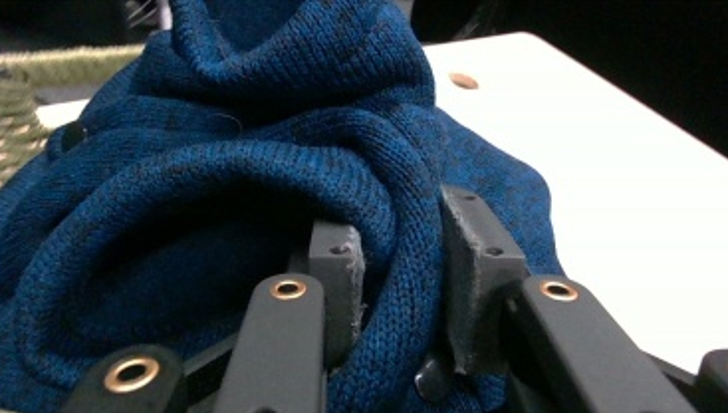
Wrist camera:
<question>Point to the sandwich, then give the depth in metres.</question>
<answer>I can't find the sandwich in this picture.</answer>
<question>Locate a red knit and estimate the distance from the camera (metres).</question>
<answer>The camera can't see the red knit from here.</answer>
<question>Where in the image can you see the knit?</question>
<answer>(266,155)</answer>
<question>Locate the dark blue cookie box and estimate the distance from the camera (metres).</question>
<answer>I can't see the dark blue cookie box here.</answer>
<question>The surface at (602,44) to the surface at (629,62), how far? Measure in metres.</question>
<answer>About 0.084 meters.</answer>
